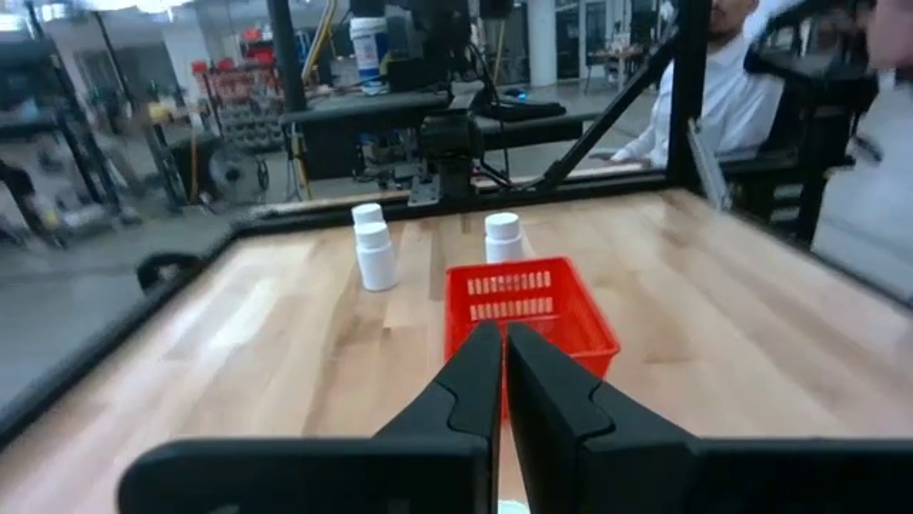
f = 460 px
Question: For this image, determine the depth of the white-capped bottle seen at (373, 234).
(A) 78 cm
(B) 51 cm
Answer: B

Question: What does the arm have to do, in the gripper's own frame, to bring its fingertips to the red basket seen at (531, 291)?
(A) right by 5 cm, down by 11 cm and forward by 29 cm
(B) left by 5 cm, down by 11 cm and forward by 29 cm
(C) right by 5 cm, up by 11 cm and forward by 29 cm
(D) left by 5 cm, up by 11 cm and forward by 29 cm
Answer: A

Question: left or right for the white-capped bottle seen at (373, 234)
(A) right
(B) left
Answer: B

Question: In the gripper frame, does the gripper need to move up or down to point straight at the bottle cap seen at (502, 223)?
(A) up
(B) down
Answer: B

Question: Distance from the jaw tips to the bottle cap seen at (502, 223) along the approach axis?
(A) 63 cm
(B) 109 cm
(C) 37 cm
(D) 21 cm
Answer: C

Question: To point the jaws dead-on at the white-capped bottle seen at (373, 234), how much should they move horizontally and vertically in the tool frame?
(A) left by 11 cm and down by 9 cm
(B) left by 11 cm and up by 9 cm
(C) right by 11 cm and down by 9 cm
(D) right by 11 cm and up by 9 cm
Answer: A

